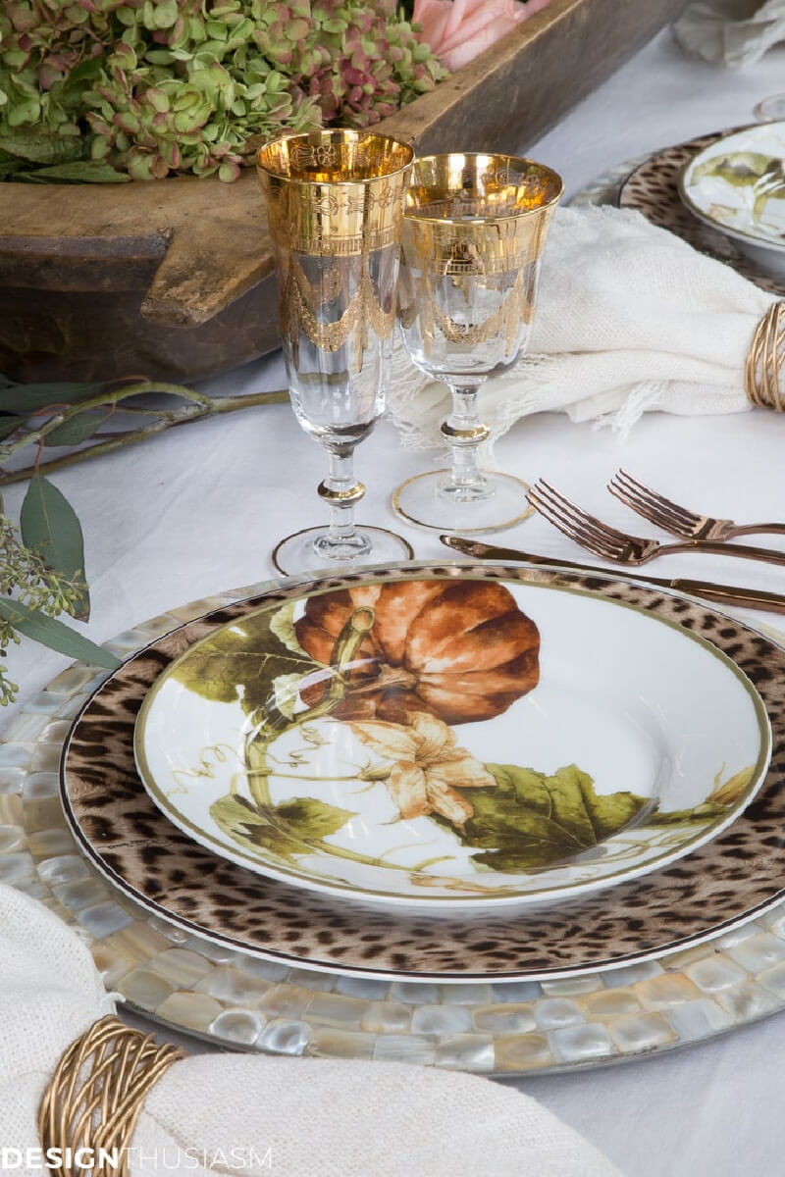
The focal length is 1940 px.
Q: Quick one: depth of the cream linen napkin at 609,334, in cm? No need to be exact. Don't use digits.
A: ninety-one centimetres
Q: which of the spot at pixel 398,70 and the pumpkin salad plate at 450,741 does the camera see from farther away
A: the spot at pixel 398,70
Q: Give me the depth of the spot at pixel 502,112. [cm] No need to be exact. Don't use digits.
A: one hundred four centimetres
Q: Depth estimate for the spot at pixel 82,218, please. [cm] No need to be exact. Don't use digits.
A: eighty-five centimetres
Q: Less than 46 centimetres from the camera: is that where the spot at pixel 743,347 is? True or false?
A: false
